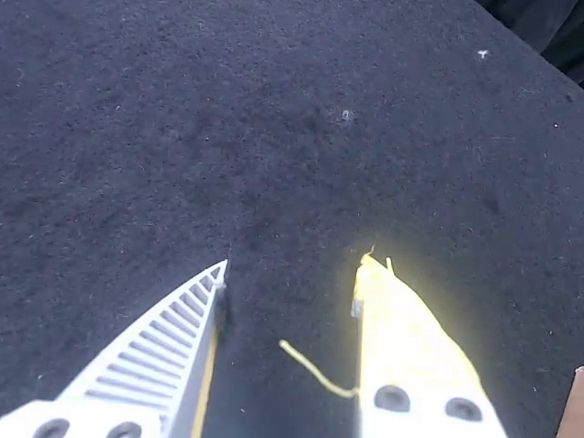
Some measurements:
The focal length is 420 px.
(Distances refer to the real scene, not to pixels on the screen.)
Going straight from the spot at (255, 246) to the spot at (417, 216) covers 9.4 cm.
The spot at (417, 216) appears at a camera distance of 23.0 cm.
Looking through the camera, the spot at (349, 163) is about 23.1 cm away.
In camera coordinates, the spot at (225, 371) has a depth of 16.4 cm.
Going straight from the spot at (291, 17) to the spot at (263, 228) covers 15.6 cm.
